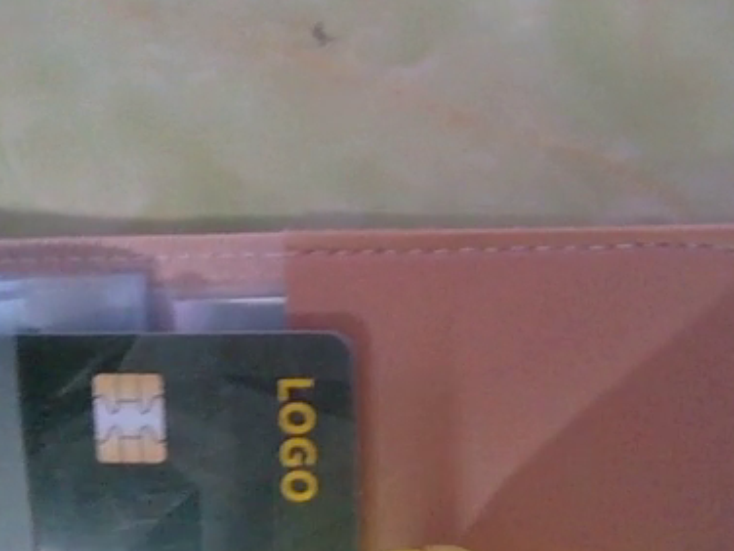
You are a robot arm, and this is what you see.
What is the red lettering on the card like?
The lettering on the card is yellow, not red.
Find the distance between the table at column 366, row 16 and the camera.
By my estimate, the table at column 366, row 16 is 95 mm from the camera.
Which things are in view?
A card, a holder and a mottled surface.
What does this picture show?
A dark card with a gold chip sticks out of a clear pocket in a reddish-brown stitched holder lying on a pale, mottled greenish surface.
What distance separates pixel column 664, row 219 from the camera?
Measured from the camera, pixel column 664, row 219 is 89 mm away.
